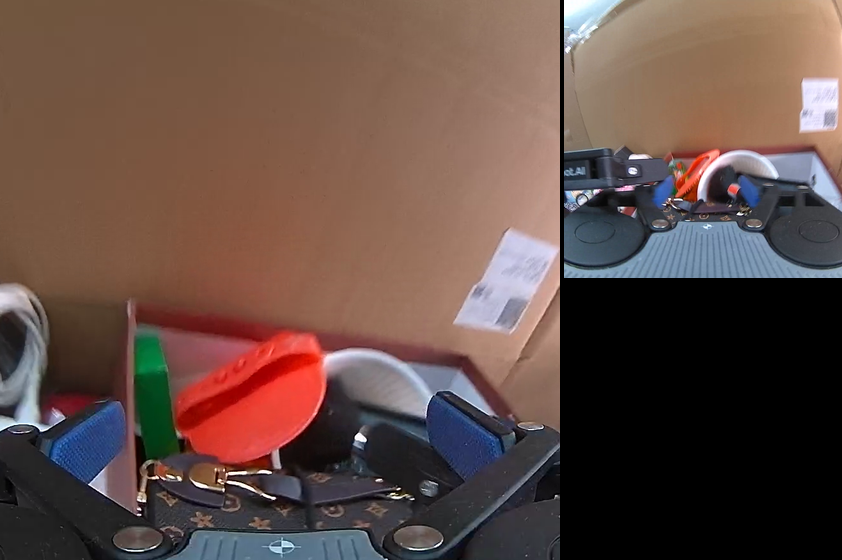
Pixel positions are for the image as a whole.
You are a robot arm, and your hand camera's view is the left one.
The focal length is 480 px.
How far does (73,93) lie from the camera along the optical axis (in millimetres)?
237

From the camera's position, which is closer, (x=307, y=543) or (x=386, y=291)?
(x=307, y=543)

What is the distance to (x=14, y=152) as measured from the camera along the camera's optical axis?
0.800 feet

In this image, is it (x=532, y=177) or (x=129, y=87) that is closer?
(x=129, y=87)

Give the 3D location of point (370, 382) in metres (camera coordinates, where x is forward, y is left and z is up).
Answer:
(0.283, -0.055, -0.062)

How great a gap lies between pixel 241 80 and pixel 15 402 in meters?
0.234

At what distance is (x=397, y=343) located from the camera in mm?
377

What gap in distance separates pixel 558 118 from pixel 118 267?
0.340 metres

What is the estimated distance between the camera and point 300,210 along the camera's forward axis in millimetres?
304

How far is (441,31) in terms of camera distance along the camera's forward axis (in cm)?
26.3

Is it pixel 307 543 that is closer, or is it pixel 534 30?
pixel 307 543

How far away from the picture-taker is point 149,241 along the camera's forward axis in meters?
0.292

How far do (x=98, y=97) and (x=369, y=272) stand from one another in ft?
0.710

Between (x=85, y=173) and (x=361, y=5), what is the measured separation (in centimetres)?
19.2

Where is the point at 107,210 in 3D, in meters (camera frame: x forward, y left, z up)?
(0.276, 0.105, 0.043)

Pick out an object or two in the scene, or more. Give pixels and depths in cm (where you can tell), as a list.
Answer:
- coiled white cable (4, 351)
- dark red box (445, 375): 39.8 cm
- green carton (153, 396)
- brown monogram pouch (279, 510)
- white bowl (376, 373): 28.2 cm
- orange silicone mitt (253, 409)

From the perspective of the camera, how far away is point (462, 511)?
2.55 inches

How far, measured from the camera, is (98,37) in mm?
225
